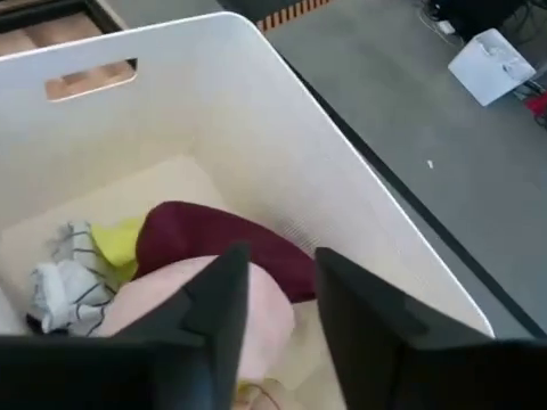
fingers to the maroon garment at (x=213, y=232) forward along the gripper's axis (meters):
0.201
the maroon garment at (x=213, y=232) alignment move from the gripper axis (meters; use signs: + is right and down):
(-0.040, 0.080)
